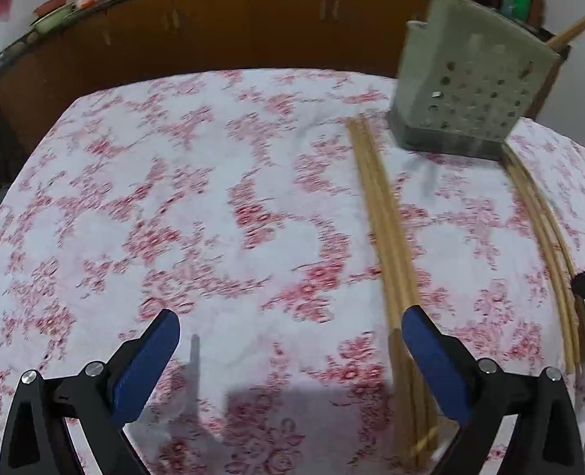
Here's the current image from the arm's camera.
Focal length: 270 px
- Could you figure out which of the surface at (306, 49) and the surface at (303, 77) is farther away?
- The surface at (306, 49), by depth.
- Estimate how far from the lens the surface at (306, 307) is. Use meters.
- It's roughly 0.146 meters from the lens.
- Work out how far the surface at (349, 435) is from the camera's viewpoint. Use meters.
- It's about 0.109 meters away.
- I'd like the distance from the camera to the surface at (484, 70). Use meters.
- It's about 0.140 meters away.
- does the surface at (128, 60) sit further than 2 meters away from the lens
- No.
